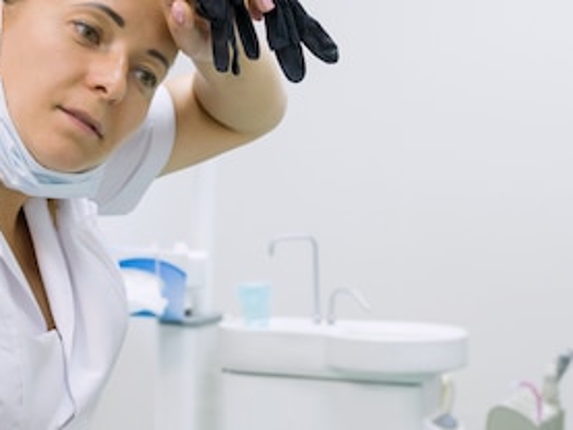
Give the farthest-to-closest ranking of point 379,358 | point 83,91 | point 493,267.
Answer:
point 493,267
point 379,358
point 83,91

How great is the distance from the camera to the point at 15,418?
101 centimetres

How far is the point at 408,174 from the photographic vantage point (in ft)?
9.98

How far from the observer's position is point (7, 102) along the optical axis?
1062mm

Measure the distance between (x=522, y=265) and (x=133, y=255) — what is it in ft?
3.21

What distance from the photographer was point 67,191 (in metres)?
1.10

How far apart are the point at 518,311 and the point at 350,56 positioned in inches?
29.6

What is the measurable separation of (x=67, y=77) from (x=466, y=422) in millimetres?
2144

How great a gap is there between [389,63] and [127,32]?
2039 mm

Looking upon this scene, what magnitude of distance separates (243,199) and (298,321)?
2.39 feet

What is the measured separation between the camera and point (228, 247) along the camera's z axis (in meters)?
3.23

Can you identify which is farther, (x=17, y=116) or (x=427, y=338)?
(x=427, y=338)

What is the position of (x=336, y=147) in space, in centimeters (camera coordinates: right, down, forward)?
(12, -17, 311)

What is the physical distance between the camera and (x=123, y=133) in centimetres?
109

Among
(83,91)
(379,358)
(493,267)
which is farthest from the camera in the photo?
(493,267)

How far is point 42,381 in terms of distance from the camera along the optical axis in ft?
3.46

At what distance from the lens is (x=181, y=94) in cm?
143

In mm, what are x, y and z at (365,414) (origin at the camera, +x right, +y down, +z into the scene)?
(149, 382, 2362)

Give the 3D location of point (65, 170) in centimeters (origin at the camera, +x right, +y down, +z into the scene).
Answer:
(-19, -4, 106)

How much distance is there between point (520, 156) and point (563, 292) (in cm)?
34

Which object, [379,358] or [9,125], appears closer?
[9,125]

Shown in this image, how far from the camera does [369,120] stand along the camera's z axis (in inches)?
121

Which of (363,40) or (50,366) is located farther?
(363,40)
